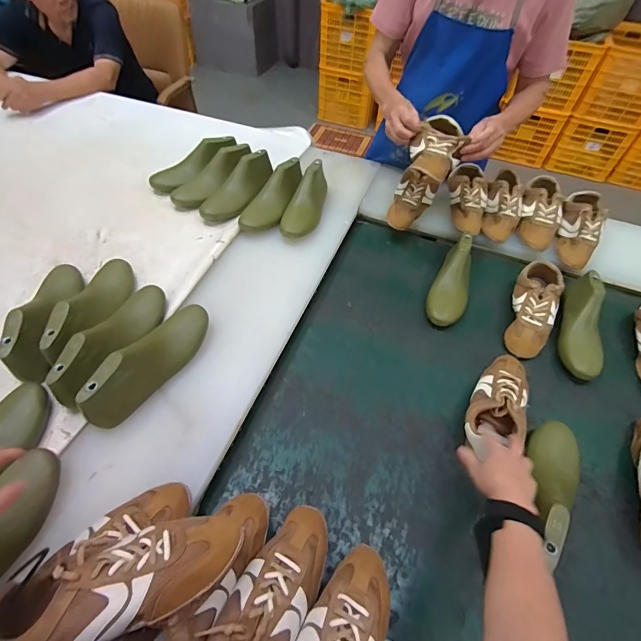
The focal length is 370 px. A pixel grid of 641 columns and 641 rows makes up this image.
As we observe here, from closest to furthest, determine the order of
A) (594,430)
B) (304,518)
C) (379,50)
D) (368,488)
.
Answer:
(304,518) < (368,488) < (594,430) < (379,50)

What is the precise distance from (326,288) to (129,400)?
1.556ft

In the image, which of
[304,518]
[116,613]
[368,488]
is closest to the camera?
[116,613]

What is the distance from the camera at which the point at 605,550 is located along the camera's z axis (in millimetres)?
567

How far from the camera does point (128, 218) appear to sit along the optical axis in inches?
37.14

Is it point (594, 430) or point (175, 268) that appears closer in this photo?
point (594, 430)

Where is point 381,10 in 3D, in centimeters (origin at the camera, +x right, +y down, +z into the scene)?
(14.7, -75.0, 88.5)

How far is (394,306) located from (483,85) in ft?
1.912

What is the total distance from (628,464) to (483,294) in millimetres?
426

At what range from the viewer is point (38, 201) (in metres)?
0.956

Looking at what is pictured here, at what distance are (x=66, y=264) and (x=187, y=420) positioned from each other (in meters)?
0.465

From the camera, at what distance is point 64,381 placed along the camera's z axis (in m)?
0.580

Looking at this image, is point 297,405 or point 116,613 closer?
point 116,613

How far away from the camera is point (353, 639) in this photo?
0.428 metres

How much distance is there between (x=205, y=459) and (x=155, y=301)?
33.6cm

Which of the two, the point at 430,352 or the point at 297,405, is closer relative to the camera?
the point at 297,405

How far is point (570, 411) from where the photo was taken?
71.7cm

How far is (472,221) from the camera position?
928 millimetres

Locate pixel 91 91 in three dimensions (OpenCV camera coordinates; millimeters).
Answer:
(-838, -841, 1341)

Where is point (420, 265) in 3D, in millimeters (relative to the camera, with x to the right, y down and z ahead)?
(255, -140, 933)

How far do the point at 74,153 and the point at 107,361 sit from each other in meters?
0.894

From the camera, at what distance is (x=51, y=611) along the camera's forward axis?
36.0 cm

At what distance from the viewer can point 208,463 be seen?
0.590 meters
